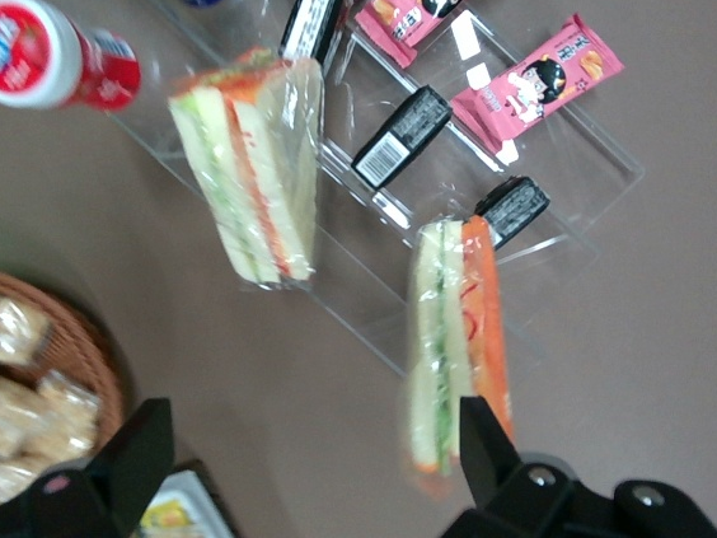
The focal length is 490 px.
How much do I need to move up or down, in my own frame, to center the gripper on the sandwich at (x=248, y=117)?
Jog 0.096 m up.

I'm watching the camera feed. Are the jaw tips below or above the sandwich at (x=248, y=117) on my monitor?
In the image, the jaw tips are below the sandwich at (x=248, y=117).

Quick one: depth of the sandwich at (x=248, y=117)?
Depth: 0.215 m.

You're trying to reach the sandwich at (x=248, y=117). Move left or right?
Easy: left.

